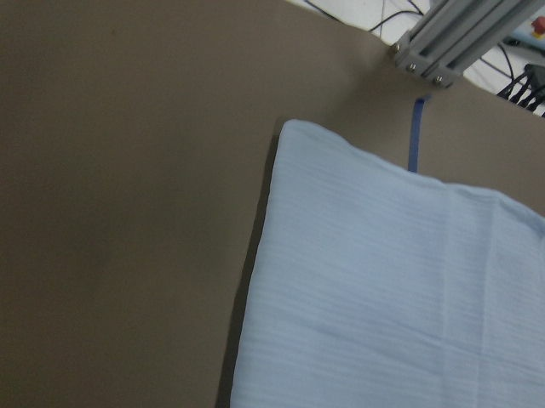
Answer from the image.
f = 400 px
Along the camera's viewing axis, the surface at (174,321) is 0.25 metres out.
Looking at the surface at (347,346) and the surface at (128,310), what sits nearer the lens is the surface at (128,310).
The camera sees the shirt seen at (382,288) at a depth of 0.31 metres.
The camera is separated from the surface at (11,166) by 0.25 metres.
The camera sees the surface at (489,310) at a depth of 0.34 metres.
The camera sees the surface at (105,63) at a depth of 0.30 metres.
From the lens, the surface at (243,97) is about 0.33 metres away.
